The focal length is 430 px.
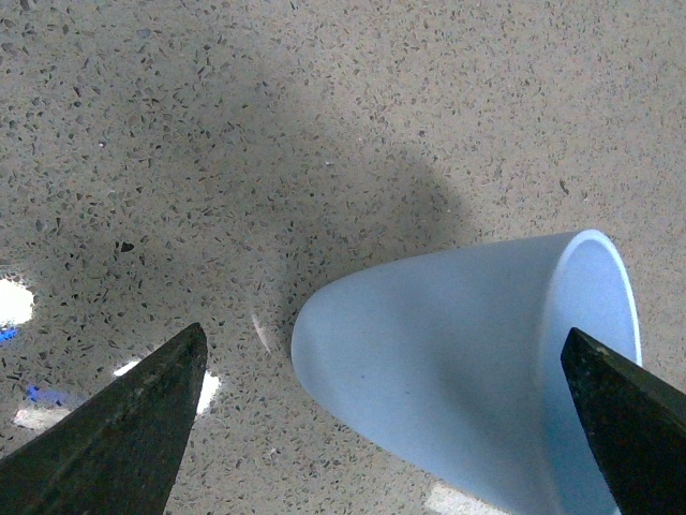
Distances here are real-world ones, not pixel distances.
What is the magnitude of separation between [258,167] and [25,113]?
0.249 ft

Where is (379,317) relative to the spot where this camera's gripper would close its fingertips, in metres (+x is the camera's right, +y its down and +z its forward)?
(0.001, -0.002, 0.027)

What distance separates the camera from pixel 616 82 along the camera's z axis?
0.28m

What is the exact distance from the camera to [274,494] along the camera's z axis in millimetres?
181

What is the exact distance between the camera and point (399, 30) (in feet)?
0.64

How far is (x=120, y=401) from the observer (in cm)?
7.2

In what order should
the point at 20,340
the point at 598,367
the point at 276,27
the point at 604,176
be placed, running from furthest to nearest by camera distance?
the point at 604,176 → the point at 276,27 → the point at 20,340 → the point at 598,367

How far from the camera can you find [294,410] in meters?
0.18

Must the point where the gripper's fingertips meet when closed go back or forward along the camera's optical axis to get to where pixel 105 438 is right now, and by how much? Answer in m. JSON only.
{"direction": "back", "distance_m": 0.037}

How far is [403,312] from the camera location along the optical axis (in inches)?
4.79

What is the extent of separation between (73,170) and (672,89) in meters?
0.38

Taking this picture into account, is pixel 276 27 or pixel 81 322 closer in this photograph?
pixel 81 322

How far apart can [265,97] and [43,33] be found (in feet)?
0.24

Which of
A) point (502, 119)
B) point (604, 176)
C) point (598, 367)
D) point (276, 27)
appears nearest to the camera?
point (598, 367)

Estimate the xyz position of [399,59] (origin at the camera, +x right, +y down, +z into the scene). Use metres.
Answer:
(0.026, -0.093, 0.195)

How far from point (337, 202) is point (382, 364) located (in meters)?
0.09

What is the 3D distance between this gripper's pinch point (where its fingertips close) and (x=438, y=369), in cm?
1.7

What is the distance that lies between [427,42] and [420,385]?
16.5cm

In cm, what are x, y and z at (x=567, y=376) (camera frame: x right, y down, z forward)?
(5.3, 2.6, 9.9)

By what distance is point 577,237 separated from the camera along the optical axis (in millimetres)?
104

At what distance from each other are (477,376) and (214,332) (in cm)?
10.5

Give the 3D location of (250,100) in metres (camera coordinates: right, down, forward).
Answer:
(-0.035, -0.063, 0.165)

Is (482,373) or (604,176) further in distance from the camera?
(604,176)

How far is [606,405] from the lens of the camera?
0.09m

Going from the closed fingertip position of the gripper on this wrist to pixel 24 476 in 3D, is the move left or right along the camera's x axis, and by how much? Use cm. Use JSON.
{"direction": "left", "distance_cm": 5.3}

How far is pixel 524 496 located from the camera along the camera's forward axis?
0.09 m
